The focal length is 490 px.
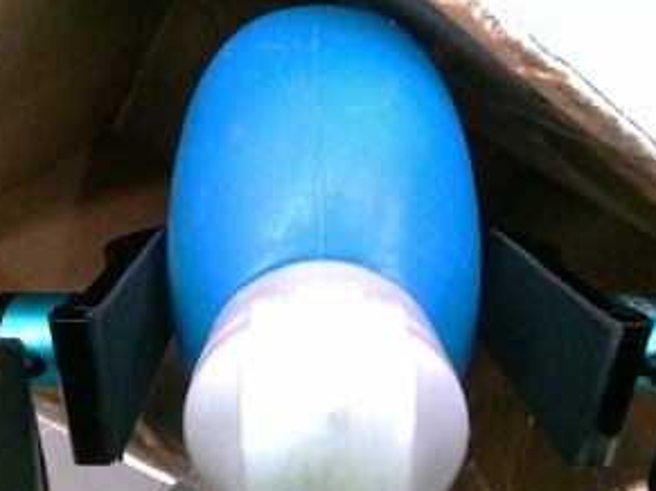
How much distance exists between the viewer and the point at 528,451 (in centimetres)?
13.4

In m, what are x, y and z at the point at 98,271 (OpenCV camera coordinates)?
(-0.064, 0.007, 0.130)

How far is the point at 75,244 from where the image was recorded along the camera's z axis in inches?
5.26

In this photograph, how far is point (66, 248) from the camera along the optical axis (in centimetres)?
12.9

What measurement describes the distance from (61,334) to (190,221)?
0.082 ft

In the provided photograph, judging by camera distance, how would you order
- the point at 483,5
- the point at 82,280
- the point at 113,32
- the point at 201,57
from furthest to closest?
the point at 201,57, the point at 113,32, the point at 82,280, the point at 483,5

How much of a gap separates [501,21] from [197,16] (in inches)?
7.14

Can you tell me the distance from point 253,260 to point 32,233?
88 millimetres

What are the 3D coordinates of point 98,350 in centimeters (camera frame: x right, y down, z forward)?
(-3.2, 1.5, 6.6)

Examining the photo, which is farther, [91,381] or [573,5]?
[573,5]

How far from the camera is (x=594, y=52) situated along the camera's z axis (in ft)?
0.750

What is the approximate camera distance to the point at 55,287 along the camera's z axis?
0.115 m

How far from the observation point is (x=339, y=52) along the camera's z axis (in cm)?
7.9

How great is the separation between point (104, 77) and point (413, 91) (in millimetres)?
136

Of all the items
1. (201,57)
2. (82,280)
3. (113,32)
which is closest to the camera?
(82,280)

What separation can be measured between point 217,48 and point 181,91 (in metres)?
0.026

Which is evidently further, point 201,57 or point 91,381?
point 201,57

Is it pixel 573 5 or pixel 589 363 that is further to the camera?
pixel 573 5

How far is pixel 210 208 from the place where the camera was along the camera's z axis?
74mm

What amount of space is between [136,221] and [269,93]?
0.110 m

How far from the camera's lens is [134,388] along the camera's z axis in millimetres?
77

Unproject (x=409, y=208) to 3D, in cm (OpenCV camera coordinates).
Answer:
(1.2, -0.5, 7.4)

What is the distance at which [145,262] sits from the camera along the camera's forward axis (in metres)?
0.082
